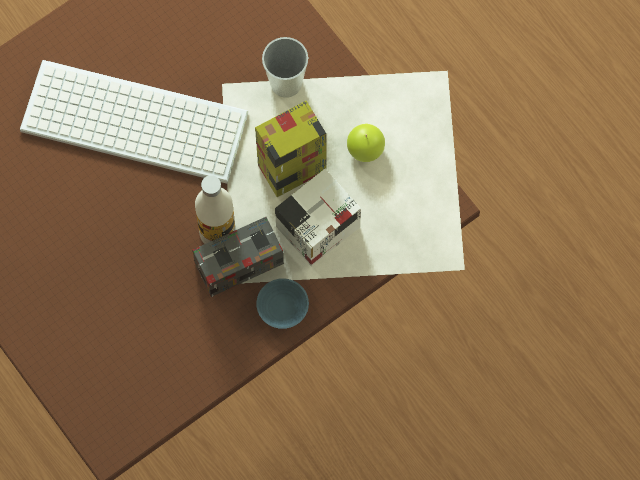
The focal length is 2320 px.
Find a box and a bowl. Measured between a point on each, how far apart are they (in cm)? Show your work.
Box: pixel (238, 256), depth ≈ 372.5 cm
Bowl: pixel (282, 303), depth ≈ 377.2 cm
Difference in the image plane ≈ 10.4 cm
Depth difference = 377.2 − 372.5 = 4.7 cm
Straight-line distance = √(difference in the image plane² + depth difference²) = √(10.4² + 4.7²) = 11.4 cm
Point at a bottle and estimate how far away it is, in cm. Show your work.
Position in the image: (214, 210)
Edges: (196, 211), (232, 205)
Span in pixels = √((232 − 196)² + (211 − 205)²) = 36 px
Real span ≈ 5.7 cm
Distance = focal length × real span / span in pixels = 2320 × 5.7 / 36 = 367.3 cm
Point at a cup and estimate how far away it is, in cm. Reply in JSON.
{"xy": [285, 65], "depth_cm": 388.9}
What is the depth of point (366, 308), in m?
4.761
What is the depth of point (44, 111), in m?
3.863
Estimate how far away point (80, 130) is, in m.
3.853
